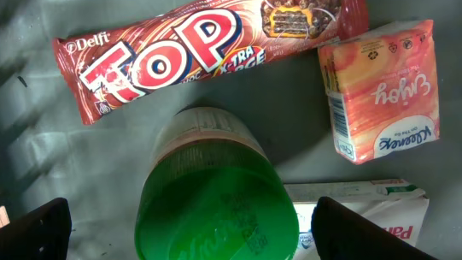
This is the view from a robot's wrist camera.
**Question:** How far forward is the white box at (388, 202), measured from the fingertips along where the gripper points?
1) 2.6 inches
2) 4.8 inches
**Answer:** 1)

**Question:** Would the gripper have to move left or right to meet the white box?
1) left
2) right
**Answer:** 2)

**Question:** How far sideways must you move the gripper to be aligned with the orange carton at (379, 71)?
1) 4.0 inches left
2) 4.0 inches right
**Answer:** 2)

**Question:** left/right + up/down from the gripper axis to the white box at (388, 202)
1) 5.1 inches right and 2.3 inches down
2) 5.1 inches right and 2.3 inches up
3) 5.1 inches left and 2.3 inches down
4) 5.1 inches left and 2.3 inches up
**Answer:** 1)

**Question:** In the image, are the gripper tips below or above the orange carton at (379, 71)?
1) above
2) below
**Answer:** 2)

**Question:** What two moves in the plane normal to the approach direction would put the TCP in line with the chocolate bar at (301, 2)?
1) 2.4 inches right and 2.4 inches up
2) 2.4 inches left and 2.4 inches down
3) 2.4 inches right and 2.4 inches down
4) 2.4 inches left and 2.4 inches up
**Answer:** 1)

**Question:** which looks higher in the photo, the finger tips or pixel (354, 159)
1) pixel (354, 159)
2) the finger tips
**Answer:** 1)

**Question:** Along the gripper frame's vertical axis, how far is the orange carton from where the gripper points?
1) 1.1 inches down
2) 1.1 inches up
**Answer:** 2)

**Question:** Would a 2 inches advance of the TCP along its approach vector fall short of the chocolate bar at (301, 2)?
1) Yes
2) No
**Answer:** 1)

